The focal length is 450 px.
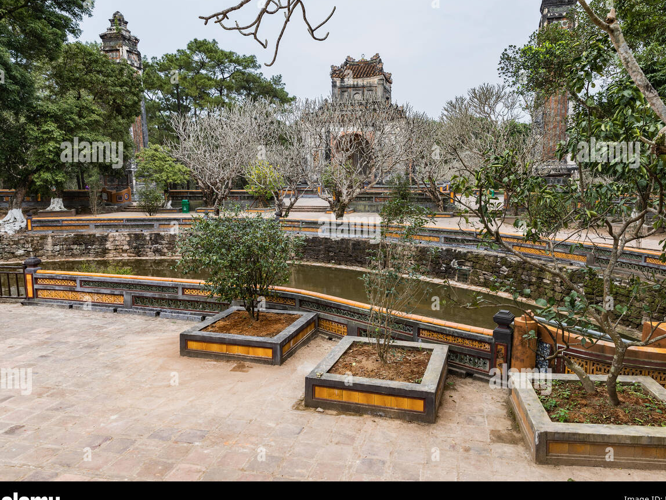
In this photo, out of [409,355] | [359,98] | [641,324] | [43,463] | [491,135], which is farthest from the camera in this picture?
[359,98]

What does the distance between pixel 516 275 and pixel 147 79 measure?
3134 cm

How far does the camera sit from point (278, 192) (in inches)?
889

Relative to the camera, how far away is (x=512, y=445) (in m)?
4.34

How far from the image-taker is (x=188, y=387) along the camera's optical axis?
5.82 m

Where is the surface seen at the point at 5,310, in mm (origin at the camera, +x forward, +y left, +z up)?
(9635, 6869, -1270)

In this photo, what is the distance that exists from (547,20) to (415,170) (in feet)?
38.7

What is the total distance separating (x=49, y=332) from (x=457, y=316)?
10236 millimetres

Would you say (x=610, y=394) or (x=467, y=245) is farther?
(x=467, y=245)

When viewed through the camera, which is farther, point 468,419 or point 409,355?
point 409,355

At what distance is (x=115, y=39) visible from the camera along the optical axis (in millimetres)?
33071

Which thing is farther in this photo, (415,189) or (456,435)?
(415,189)

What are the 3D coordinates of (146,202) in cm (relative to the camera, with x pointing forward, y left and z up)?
(2637, 1079, 272)

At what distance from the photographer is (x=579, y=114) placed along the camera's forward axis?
15.6ft

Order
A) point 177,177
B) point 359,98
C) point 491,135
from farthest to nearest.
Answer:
point 359,98 → point 177,177 → point 491,135

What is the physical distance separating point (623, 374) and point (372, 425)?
10.2 feet

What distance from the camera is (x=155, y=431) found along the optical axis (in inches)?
182

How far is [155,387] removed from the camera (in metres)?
5.80

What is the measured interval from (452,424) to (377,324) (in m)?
2.07

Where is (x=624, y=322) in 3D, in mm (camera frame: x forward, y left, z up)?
(11864, -7937, -1958)

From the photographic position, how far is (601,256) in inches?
510

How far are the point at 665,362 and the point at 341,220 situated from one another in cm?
1770

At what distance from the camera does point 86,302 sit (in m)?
9.81
